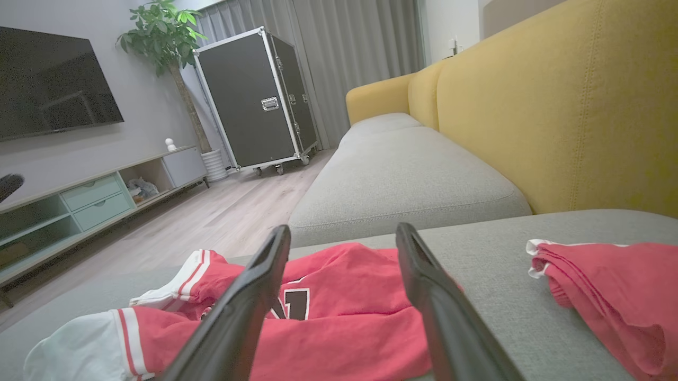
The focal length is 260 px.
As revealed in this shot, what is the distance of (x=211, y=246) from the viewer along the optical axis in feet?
4.763

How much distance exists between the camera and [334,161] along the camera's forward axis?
1085 mm

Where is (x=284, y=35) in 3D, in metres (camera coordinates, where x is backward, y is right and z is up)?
(-3.211, -0.682, 2.204)

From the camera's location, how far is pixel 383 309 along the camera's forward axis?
0.720 ft

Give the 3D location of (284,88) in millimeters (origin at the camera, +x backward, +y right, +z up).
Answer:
(-2479, -522, 1176)

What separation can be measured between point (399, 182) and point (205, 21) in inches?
156.83

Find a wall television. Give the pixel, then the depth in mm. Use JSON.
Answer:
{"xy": [53, 90], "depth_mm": 1795}

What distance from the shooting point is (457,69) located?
3.326ft

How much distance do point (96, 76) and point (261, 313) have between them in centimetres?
314.1

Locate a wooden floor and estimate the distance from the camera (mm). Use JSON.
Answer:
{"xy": [228, 212], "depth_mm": 1968}

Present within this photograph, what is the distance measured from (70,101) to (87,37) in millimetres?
746

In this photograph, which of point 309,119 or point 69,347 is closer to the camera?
point 69,347

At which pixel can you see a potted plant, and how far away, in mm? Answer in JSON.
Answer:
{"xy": [159, 26], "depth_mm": 2463}

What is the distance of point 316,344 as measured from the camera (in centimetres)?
19.9

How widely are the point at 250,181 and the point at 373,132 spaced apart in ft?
5.464

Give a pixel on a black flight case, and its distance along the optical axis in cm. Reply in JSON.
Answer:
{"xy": [249, 100], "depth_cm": 246.0}

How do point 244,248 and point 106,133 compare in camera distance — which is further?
point 106,133

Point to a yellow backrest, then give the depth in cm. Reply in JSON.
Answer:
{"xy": [555, 106], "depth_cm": 45.0}

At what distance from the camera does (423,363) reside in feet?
0.607

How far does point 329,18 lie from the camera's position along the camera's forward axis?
10.121ft

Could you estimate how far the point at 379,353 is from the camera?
0.194 metres

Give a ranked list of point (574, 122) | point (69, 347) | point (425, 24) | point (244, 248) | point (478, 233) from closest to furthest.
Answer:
point (69, 347), point (478, 233), point (574, 122), point (244, 248), point (425, 24)

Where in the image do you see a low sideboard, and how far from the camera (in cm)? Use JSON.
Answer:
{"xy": [95, 196], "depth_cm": 180.0}
